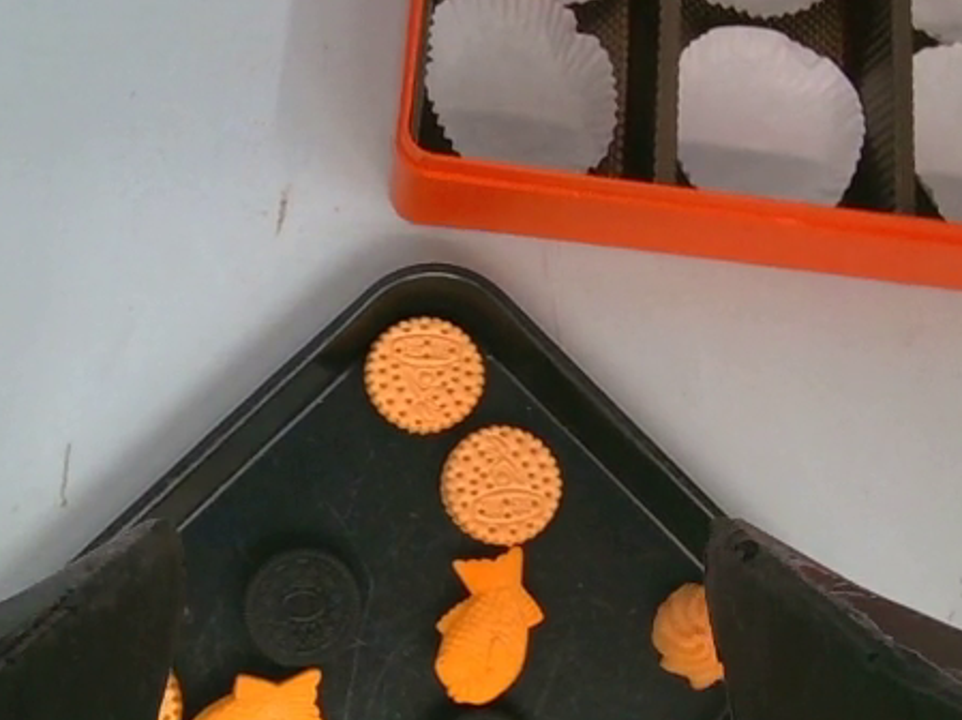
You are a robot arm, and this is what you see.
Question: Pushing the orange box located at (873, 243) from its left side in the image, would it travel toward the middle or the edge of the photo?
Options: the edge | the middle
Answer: the edge

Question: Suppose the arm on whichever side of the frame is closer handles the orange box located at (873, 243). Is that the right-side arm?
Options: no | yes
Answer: yes

